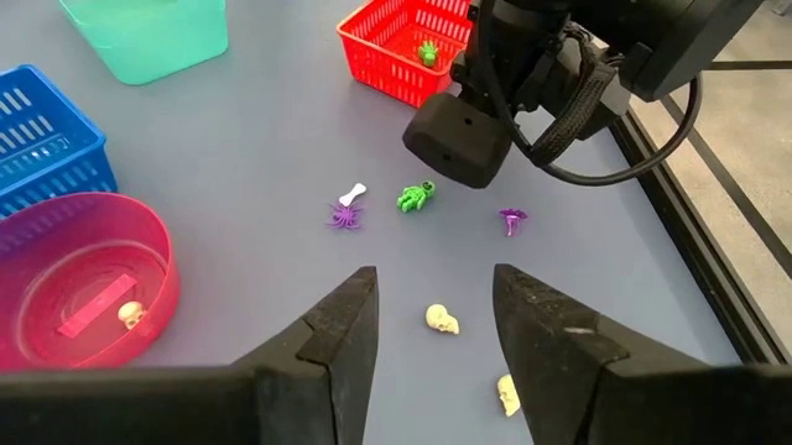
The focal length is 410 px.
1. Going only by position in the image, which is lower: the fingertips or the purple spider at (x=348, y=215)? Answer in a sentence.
In the image, the fingertips appear lower than the purple spider at (x=348, y=215).
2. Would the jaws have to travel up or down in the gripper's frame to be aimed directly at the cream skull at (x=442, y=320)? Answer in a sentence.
For pointing at the cream skull at (x=442, y=320), the required vertical shift in the gripper frame is down.
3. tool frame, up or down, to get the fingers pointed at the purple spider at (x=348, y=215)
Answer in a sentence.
For pointing at the purple spider at (x=348, y=215), the required vertical shift in the end effector's frame is down.
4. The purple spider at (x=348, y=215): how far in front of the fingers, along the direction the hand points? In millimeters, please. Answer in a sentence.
Ignoring sideways offset, the purple spider at (x=348, y=215) is ahead of the fingertips along the approach axis by 209 mm.
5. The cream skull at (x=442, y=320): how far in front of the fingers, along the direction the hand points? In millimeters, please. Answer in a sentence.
Ignoring sideways offset, the cream skull at (x=442, y=320) is ahead of the fingertips along the approach axis by 138 mm.
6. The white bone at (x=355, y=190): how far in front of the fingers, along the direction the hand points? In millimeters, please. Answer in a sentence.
Ignoring sideways offset, the white bone at (x=355, y=190) is ahead of the fingertips along the approach axis by 228 mm.
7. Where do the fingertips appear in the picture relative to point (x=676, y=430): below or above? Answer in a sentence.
In the picture, the fingertips are above point (x=676, y=430).
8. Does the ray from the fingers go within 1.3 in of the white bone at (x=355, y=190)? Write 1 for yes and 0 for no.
0
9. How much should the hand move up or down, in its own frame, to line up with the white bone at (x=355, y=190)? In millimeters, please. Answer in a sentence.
The up/down move of the end effector in its own frame that lines it up with the white bone at (x=355, y=190) is 38 mm down.
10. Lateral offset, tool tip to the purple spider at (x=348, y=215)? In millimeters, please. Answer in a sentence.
The left/right gap between the gripper fingers and the purple spider at (x=348, y=215) measures 47 mm left.
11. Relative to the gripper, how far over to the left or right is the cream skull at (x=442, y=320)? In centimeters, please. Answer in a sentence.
The left/right gap between the gripper fingers and the cream skull at (x=442, y=320) measures 2.2 cm right.
